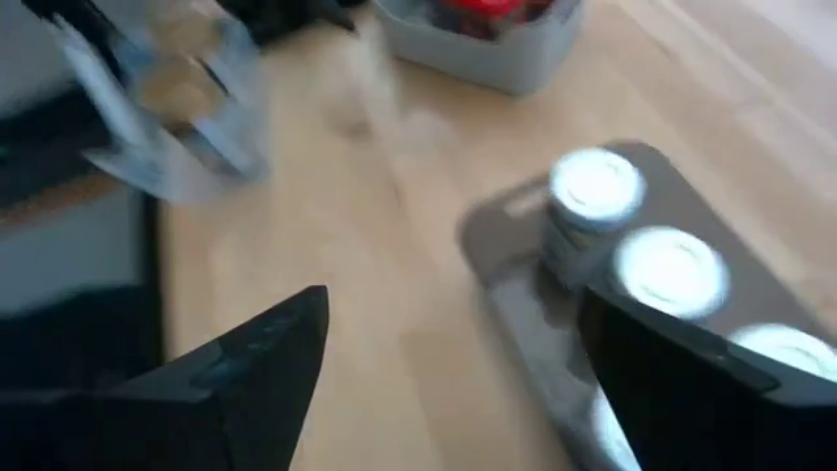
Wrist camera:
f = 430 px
Taking image rows numbered from the bottom, is the row of the white-lidded jar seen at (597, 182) minus the row of the white lid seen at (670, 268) positive or negative?
positive

To slide the white lid away from the centre of the photo, which side of it should I push, right or left?
left

If you were moving the white-lidded jar instead, would you move it right or left, as the camera sees it, to put it dead centre?
left

Which direction, right or left, do you sweep the white lid to get it farther from the gripper, as the camera sees it?
right

